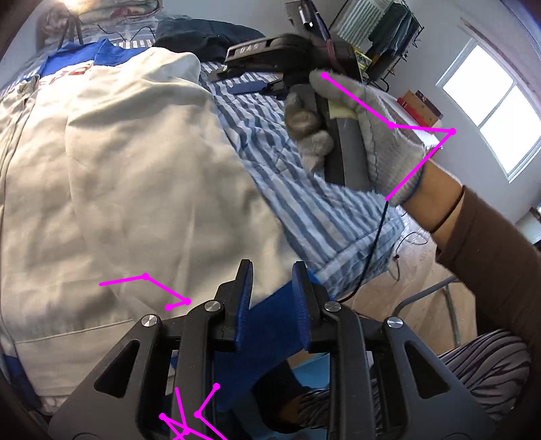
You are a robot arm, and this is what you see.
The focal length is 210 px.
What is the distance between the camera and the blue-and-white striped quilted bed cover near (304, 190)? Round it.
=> 27 cm
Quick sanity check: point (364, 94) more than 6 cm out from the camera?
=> Yes
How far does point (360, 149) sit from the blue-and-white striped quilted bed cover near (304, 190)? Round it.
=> 13 cm
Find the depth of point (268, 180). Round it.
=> 25 cm
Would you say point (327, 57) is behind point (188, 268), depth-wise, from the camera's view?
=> No
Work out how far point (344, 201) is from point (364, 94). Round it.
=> 19 cm
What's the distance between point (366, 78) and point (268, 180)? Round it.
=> 289 cm
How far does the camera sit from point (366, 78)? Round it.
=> 213 cm
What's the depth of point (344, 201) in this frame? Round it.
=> 29 cm
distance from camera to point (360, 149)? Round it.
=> 15 cm
